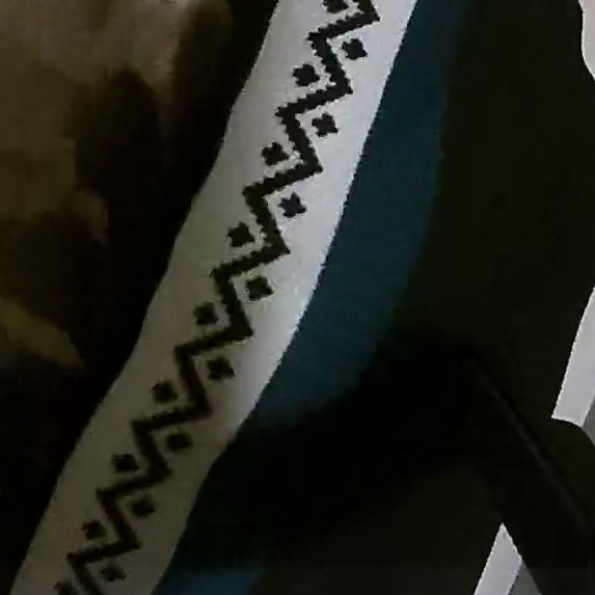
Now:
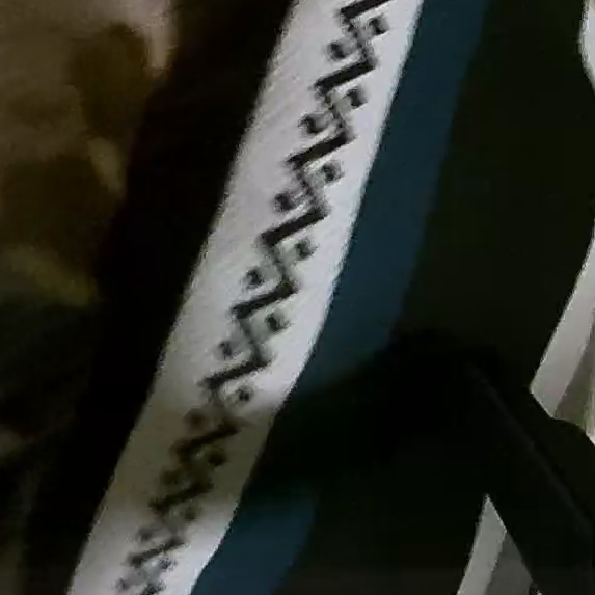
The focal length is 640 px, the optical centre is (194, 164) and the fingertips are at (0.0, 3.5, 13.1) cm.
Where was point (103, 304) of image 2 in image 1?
[82, 361]
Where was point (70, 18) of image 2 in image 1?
[70, 62]
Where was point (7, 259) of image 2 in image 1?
out of view
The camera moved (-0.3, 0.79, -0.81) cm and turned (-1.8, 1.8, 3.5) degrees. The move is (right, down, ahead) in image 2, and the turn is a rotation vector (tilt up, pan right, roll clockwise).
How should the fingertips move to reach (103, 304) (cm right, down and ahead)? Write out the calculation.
Match in image 1: (82, 361)
Lens distortion: too large to triangulate
Depth ~ 13.4 cm
Right of the camera = (x - centre x) * depth / focal length = (103 - 194) * 13.4 / 640 = -1.9 cm
Down from the camera = (y - centre y) * depth / focal length = (304 - 164) * 13.4 / 640 = 2.9 cm
From the fingertips = (right, down, depth) - fingertips = (-1.9, 2.9, 13.4) - (0.0, 3.5, 13.1) = (-1.9, -0.6, 0.3) cm
If I closed now, would that point be between the fingertips? yes
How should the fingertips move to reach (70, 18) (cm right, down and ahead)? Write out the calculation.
Match in image 1: (70, 62)
Lens distortion: too large to triangulate
Depth ~ 12.8 cm
Right of the camera = (x - centre x) * depth / focal length = (70 - 194) * 12.8 / 640 = -2.5 cm
Down from the camera = (y - centre y) * depth / focal length = (18 - 164) * 12.8 / 640 = -2.9 cm
From the fingertips = (right, down, depth) - fingertips = (-2.5, -2.9, 12.8) - (0.0, 3.5, 13.1) = (-2.5, -6.4, -0.3) cm
If I closed now, would that point be between the fingertips? no
